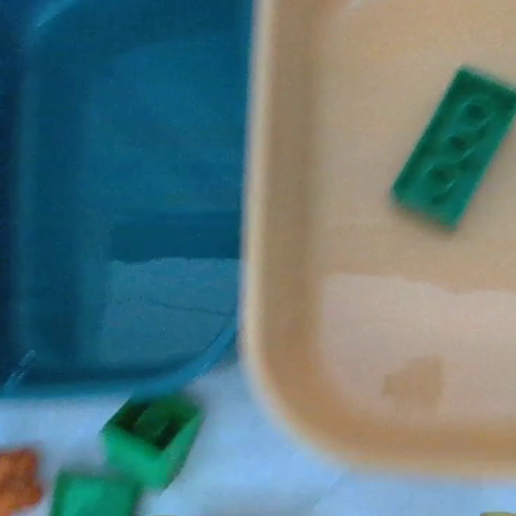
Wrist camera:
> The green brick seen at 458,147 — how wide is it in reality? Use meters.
It's about 0.031 m across.
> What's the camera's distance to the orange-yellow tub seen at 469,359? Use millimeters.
Approximately 251 mm.
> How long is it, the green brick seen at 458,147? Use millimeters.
Around 65 mm long.
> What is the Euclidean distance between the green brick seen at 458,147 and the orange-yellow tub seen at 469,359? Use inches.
3.6 in
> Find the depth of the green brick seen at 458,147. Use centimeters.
Somewhere near 23.7 cm.
